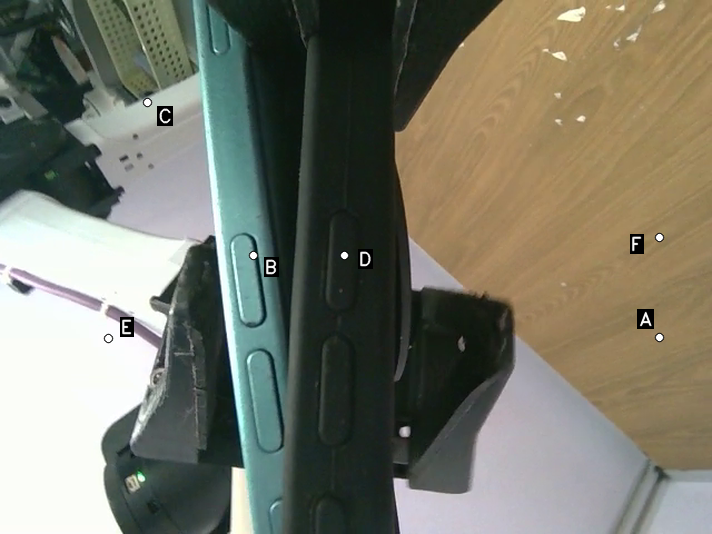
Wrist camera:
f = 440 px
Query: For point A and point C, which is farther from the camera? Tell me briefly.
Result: Farther: point A
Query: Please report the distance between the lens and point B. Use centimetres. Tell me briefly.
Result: Somewhere near 6.0cm.
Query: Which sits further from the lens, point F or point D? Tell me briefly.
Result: Looks like point F.
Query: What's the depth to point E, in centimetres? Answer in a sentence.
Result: I'd estimate 64.2cm.
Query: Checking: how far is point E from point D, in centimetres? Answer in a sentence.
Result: I get 70.6cm.
